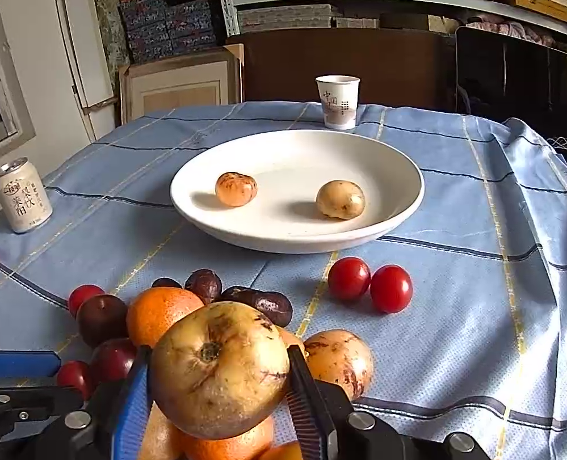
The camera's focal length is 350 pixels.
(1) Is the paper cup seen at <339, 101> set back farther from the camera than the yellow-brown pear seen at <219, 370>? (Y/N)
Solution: Y
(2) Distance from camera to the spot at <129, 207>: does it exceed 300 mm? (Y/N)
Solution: Y
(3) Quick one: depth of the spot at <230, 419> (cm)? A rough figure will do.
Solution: 9 cm
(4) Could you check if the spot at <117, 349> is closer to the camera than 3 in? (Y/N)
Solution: N
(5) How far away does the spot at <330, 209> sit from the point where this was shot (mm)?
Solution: 309 mm
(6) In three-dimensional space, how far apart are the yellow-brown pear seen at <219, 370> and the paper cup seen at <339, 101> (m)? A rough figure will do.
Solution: 0.52 m
